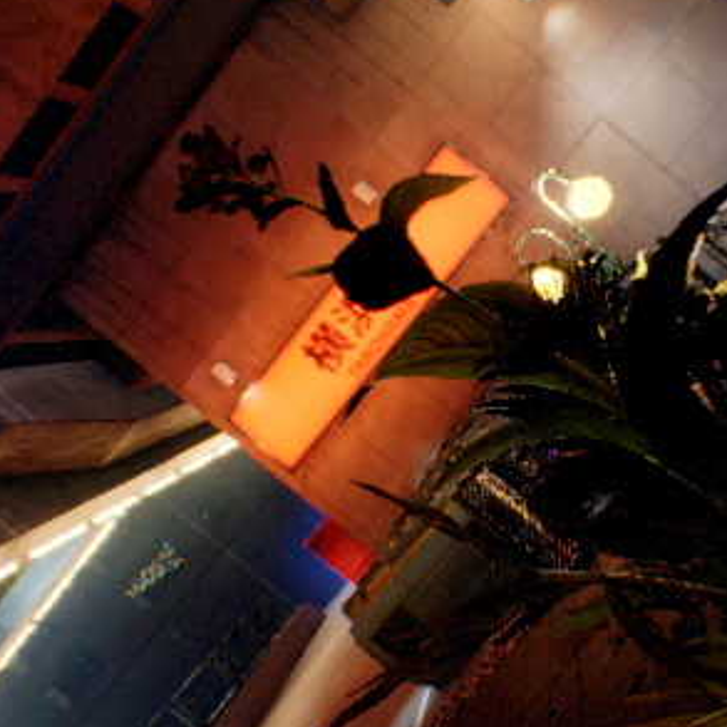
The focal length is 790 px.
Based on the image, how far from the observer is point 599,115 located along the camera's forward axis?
13915 mm

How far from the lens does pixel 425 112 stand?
14.7m

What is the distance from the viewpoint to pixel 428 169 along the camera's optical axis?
47.9ft

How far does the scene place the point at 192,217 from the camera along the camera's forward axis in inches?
628

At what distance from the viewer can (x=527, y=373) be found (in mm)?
1947

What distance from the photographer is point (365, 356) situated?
15287 mm

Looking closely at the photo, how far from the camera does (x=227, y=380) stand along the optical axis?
15723 millimetres

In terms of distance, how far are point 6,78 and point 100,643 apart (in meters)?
42.2

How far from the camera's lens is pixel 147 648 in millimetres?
45701

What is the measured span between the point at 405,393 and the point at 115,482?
794cm

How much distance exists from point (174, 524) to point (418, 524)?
3877cm

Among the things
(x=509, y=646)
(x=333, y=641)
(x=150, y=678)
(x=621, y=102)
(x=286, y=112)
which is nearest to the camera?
(x=509, y=646)

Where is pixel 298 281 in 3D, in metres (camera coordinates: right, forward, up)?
(-1.10, 15.62, 1.57)

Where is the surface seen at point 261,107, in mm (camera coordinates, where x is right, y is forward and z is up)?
(-1762, 15381, 4769)

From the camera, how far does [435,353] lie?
2.10 metres

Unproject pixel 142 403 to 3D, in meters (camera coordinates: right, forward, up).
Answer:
(-5.06, 20.31, -0.94)

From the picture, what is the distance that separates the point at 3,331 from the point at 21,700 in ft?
124

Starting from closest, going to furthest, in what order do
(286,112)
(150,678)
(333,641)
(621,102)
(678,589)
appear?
(678,589) → (621,102) → (286,112) → (333,641) → (150,678)

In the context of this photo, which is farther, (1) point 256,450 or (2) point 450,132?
(1) point 256,450

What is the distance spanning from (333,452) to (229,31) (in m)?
8.15

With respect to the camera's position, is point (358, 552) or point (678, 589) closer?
point (678, 589)

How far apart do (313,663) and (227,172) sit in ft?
66.6

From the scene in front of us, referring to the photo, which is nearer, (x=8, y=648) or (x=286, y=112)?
(x=286, y=112)
